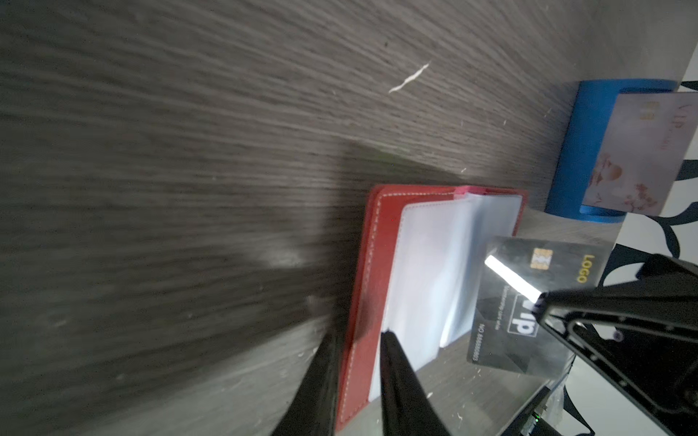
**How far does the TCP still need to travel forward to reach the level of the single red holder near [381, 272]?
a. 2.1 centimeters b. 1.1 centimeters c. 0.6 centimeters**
a

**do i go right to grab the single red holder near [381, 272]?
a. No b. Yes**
b

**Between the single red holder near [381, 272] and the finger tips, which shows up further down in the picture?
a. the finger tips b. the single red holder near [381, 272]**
a

